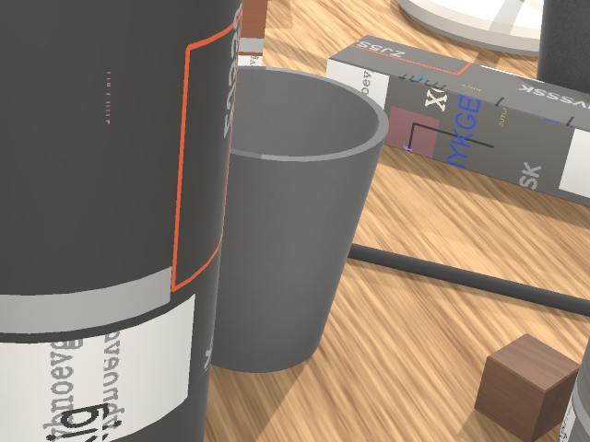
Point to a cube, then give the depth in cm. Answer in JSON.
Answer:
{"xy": [526, 388], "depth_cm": 29.4}

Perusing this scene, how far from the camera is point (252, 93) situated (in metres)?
0.328

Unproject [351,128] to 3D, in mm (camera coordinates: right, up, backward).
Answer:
(18, 30, -318)

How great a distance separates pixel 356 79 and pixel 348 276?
133 mm

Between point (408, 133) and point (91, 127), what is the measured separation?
0.302m

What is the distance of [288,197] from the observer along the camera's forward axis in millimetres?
275

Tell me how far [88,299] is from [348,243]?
118mm

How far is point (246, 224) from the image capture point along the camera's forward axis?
0.281m

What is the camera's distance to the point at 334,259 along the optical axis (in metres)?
0.301

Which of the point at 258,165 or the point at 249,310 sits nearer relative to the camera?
the point at 258,165

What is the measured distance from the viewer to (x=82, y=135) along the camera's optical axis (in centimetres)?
18.4

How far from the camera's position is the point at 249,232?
28.2cm

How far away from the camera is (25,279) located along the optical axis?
19.6cm

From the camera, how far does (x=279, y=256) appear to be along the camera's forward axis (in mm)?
288

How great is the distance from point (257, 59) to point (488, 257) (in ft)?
0.422

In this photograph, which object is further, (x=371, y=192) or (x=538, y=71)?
(x=538, y=71)

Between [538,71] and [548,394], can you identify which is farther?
[538,71]

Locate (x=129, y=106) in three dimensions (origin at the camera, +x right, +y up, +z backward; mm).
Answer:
(-31, 21, -186)
